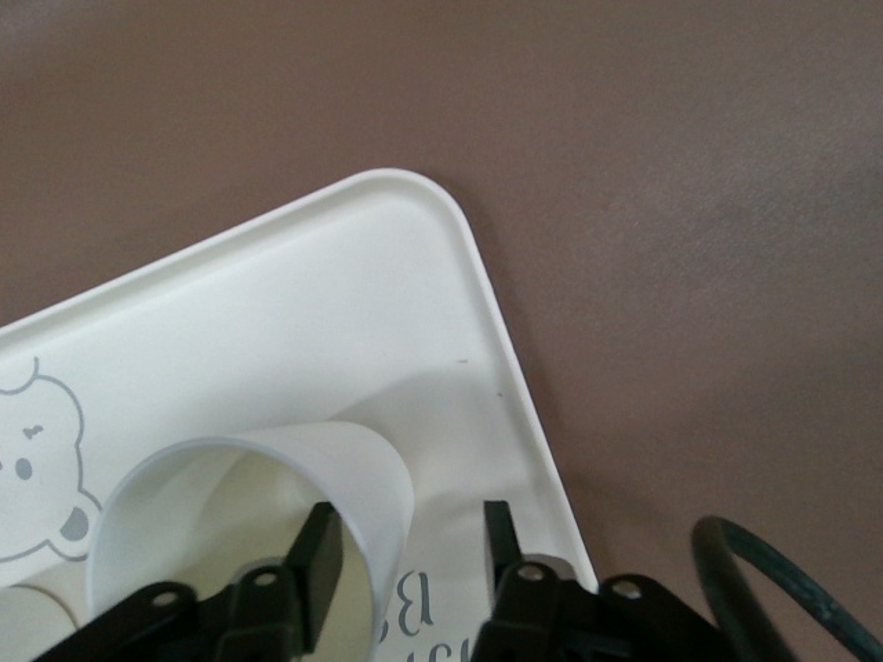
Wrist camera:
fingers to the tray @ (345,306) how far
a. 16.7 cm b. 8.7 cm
b
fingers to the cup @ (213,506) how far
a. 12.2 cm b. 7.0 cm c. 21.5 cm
b
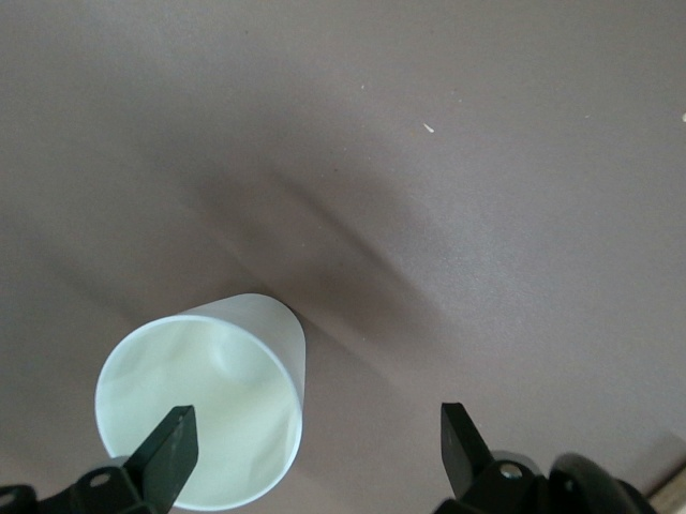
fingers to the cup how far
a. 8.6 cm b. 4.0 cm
a
